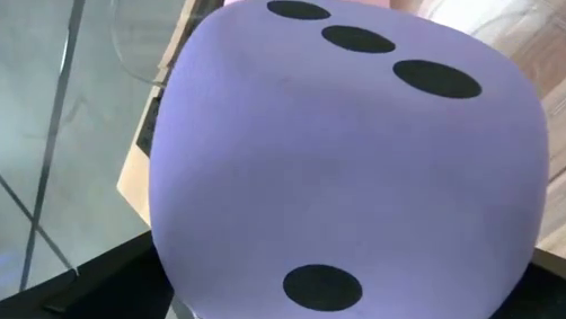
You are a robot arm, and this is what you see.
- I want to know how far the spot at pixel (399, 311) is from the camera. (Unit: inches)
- I'd say 2.9 inches.
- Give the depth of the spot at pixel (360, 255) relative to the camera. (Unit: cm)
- 6.8 centimetres.
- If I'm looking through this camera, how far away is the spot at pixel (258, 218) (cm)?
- It's roughly 6.9 centimetres from the lens.
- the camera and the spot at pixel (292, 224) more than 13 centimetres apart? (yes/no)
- no
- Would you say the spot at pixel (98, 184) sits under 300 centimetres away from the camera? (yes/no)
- yes
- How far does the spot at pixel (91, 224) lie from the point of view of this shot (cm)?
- Roughly 226.3 centimetres from the viewpoint.
